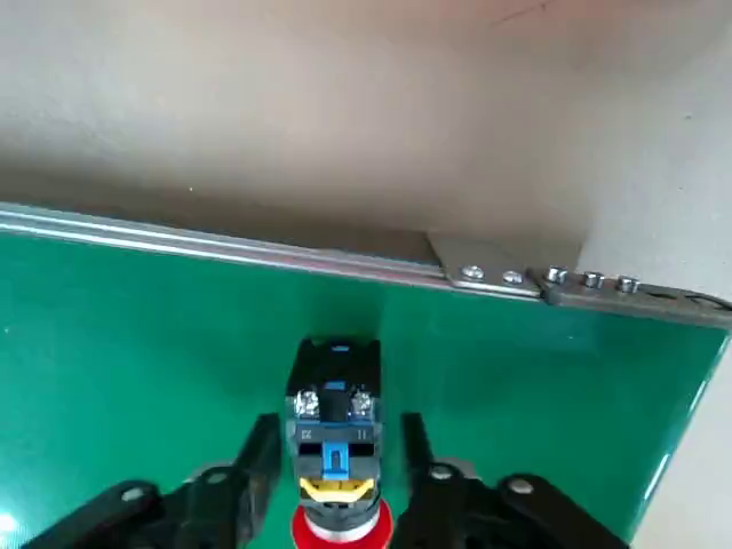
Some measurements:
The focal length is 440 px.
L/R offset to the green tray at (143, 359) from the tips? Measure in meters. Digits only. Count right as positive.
-0.076
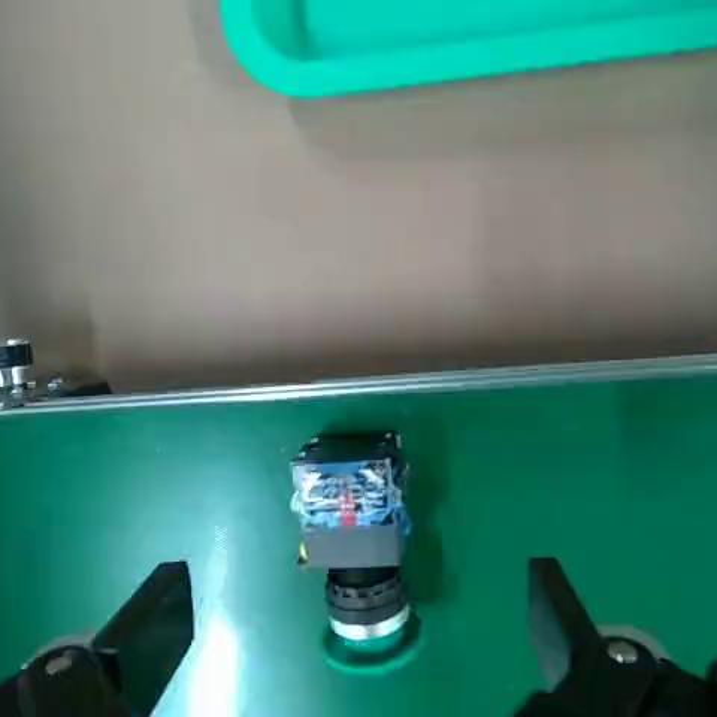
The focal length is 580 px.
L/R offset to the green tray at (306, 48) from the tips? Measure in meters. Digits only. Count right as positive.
-0.032
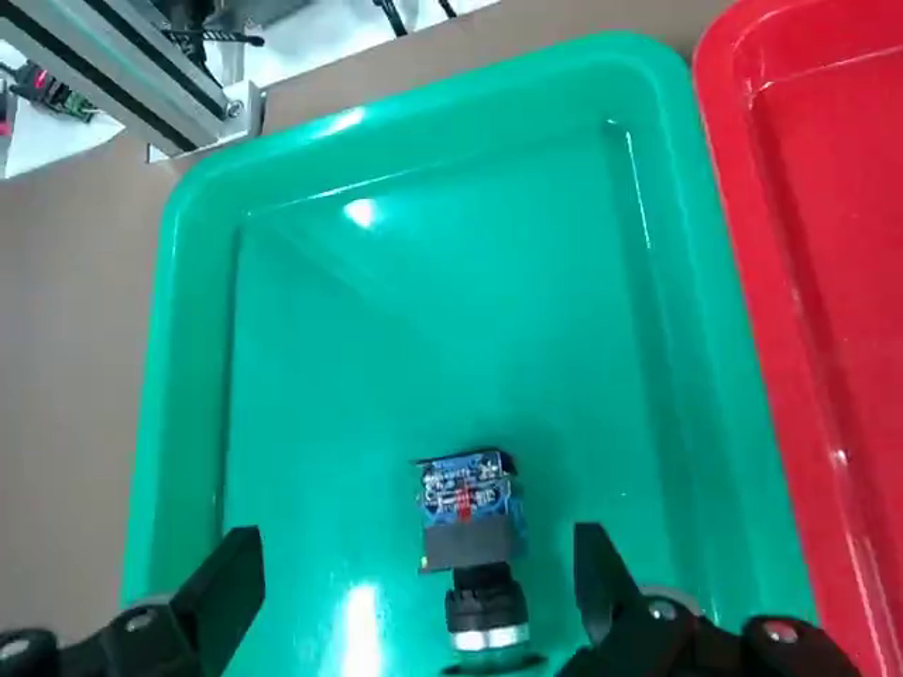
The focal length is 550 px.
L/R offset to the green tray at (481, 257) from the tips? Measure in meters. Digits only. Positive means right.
0.021
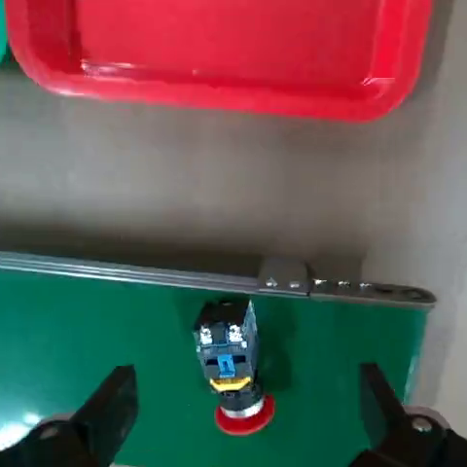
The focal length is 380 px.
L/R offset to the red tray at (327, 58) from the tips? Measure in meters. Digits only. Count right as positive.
0.047
